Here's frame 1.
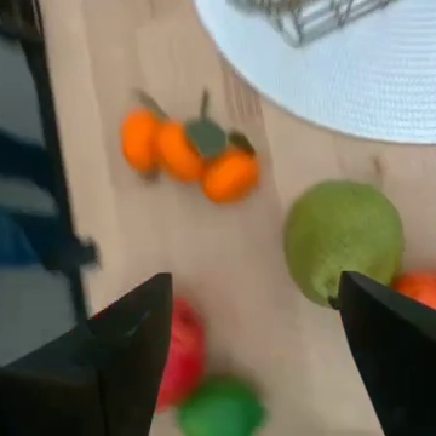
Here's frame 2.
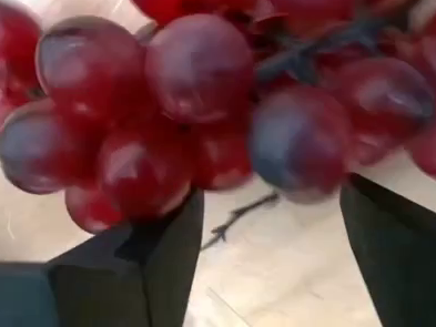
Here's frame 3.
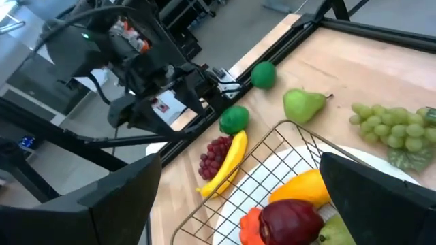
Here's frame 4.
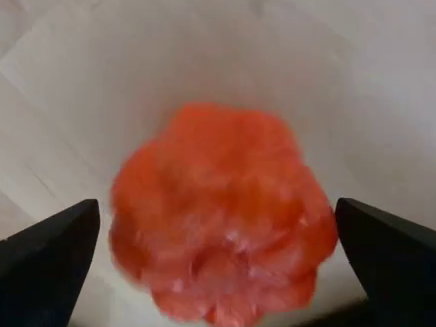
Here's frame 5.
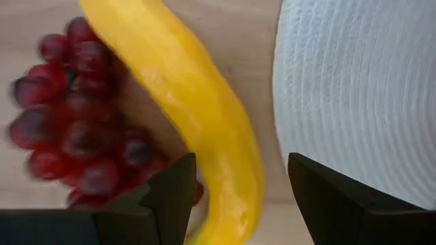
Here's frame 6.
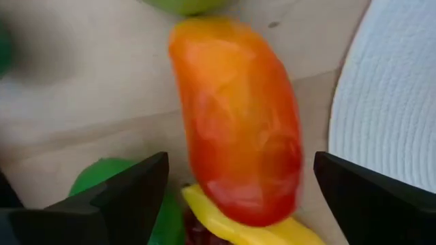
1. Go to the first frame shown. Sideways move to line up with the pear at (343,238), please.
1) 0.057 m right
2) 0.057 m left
1) 0.057 m right
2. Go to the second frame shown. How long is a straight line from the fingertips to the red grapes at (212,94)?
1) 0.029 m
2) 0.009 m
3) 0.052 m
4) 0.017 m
3) 0.052 m
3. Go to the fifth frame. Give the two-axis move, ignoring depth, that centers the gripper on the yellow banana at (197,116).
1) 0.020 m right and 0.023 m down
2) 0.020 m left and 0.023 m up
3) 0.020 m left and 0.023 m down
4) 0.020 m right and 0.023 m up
2) 0.020 m left and 0.023 m up
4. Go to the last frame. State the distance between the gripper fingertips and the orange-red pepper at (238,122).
0.025 m
